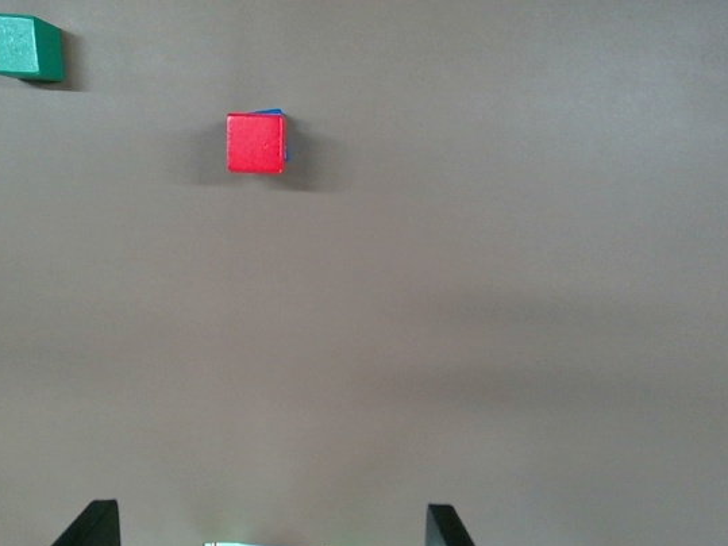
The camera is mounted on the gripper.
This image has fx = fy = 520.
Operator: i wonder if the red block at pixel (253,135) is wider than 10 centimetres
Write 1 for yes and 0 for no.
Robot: 0
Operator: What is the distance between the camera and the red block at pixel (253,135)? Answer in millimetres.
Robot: 468
